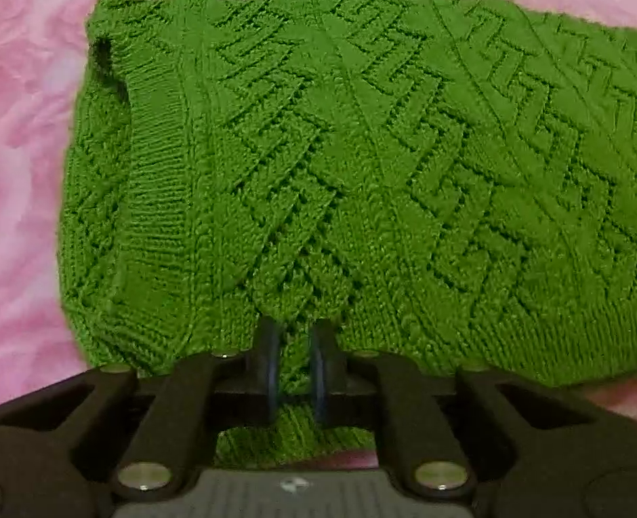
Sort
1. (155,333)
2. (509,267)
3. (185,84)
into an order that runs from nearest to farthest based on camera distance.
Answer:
1. (155,333)
2. (509,267)
3. (185,84)

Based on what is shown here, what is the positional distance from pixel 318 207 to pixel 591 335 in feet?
0.390

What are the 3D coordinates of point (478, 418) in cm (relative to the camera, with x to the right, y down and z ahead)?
(2.9, 2.9, 8.5)

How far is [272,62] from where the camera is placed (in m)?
0.241

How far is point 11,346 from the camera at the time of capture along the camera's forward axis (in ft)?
0.558

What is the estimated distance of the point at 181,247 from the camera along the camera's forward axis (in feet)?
0.584

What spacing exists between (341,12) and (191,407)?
25.5cm

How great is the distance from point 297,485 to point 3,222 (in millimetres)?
205

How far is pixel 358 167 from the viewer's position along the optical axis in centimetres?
20.5

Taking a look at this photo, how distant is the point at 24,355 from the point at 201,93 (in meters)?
0.142

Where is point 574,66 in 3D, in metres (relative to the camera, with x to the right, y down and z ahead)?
(0.165, -0.118, 0.275)

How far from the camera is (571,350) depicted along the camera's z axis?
0.173 metres

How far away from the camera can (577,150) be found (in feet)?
0.743

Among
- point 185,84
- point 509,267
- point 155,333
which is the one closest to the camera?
point 155,333

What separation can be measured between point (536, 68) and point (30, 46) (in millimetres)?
339

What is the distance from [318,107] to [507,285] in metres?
0.115

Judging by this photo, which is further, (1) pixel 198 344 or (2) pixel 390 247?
(2) pixel 390 247

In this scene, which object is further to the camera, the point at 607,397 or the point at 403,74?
the point at 403,74

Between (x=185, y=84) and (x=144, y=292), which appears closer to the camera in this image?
(x=144, y=292)

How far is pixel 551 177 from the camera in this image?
214mm

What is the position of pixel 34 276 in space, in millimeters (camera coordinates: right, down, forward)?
(-119, 10, 189)

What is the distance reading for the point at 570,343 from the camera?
0.174 metres

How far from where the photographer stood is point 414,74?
9.58 inches
